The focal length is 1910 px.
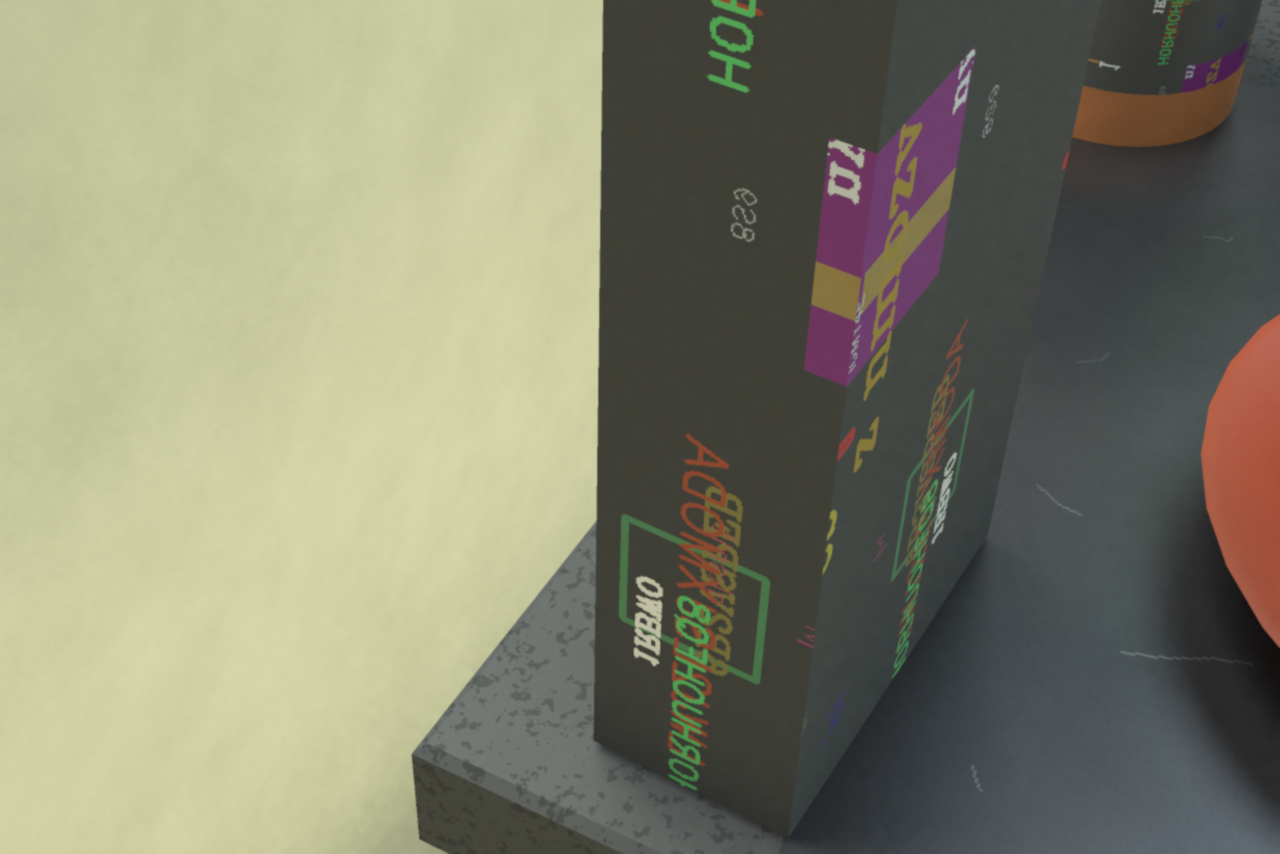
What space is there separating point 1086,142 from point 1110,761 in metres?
0.193

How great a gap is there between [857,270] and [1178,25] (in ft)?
0.805

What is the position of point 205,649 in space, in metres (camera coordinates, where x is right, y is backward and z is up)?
(-0.181, -0.796, -0.093)

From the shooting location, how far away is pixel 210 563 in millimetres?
776

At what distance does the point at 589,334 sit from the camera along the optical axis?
3.455 feet

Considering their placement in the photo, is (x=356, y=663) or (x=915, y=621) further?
(x=356, y=663)

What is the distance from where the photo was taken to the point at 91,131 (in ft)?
2.023

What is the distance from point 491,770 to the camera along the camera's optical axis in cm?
32.7

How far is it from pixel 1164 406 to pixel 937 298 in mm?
145

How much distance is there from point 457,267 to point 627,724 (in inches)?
22.84

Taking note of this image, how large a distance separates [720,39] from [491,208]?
67.3 cm

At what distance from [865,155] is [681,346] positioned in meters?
0.046

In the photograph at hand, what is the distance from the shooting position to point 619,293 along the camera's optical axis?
0.856ft

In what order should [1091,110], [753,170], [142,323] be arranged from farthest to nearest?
[142,323] > [1091,110] > [753,170]

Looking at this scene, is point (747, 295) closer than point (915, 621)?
Yes

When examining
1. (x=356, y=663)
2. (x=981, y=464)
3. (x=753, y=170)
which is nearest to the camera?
(x=753, y=170)

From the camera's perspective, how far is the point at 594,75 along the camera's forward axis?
0.943 meters

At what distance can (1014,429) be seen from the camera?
0.393m

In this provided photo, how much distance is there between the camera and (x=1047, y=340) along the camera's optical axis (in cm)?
41.4

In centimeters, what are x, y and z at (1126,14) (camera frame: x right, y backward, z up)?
(11.4, -44.6, 9.7)

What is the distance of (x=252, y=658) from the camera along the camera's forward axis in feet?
2.740

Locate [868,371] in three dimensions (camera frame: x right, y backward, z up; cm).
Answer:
(3.1, -25.5, 0.7)

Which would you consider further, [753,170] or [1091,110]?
[1091,110]
